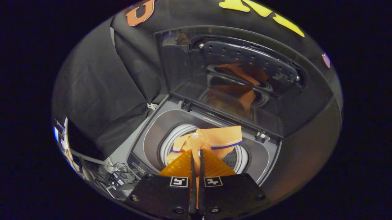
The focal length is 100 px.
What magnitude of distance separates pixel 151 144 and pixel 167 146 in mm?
56

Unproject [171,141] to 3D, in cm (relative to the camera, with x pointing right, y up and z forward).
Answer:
(-8.0, -10.4, 27.4)

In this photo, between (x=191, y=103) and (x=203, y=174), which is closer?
(x=203, y=174)

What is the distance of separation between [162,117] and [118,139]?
98.2cm

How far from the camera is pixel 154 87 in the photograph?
2.651 feet

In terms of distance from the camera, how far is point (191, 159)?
11.2cm

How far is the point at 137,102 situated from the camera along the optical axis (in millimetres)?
826

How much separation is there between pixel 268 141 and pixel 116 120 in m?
1.076

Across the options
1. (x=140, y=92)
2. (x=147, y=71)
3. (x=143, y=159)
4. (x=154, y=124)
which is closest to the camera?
(x=143, y=159)

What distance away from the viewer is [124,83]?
0.603 m

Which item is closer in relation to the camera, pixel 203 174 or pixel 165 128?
pixel 203 174

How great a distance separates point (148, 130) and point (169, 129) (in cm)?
7.2

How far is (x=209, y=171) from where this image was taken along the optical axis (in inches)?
3.38

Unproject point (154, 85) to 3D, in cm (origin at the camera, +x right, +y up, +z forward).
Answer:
(-39.1, 26.8, 79.3)

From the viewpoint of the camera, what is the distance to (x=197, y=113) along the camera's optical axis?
251 millimetres

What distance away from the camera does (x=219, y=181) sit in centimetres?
6.2

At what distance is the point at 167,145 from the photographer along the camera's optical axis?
26.4cm
